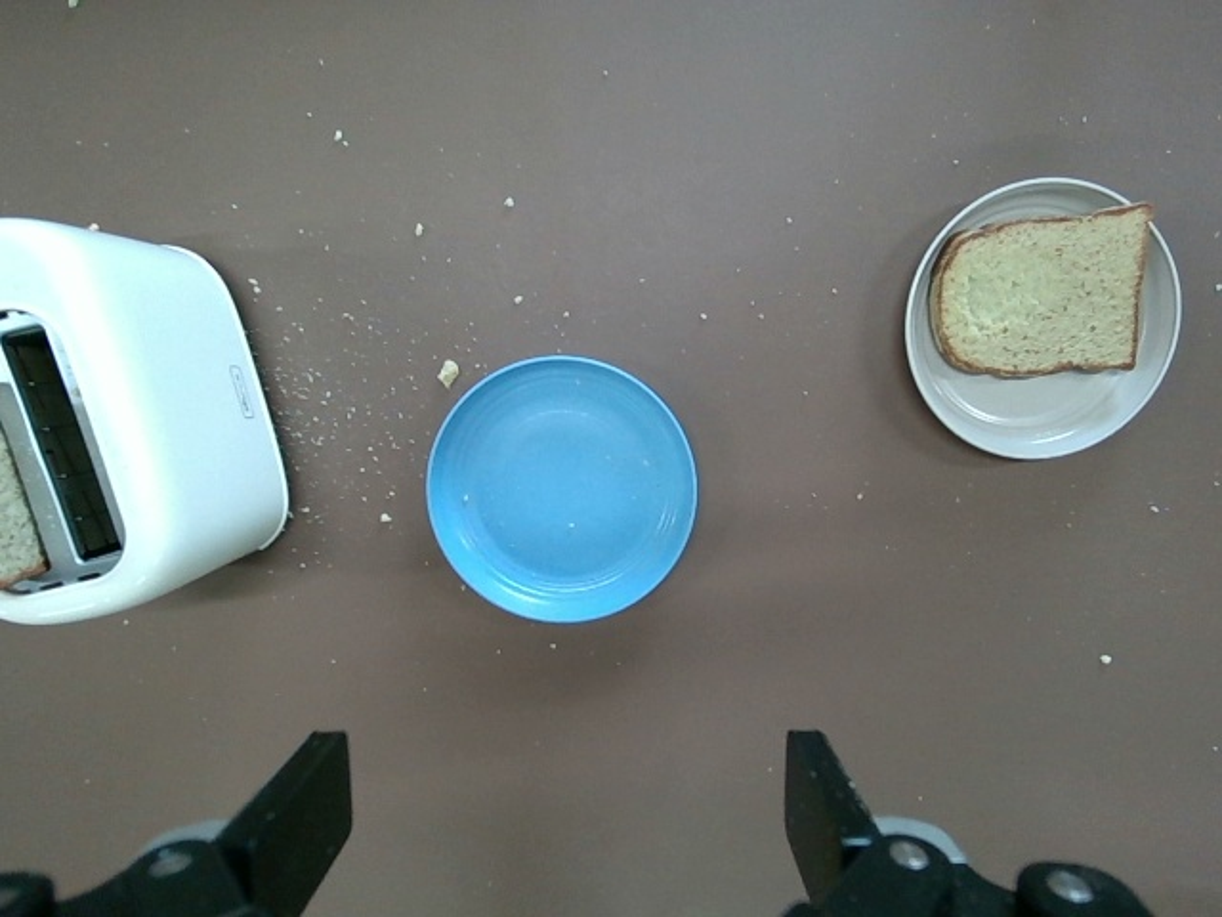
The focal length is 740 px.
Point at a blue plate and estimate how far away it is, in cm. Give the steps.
Position in the image: (562, 488)
Edges: (426, 490), (697, 490)
Size in pixels = 697 - 426 = 271 px
True size: about 19.9 cm
Depth = focal length * true size / size in pixels = 740 * 19.9 / 271 = 54.3 cm
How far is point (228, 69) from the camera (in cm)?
52.3
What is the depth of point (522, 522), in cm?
56.5
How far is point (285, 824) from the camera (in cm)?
12.1
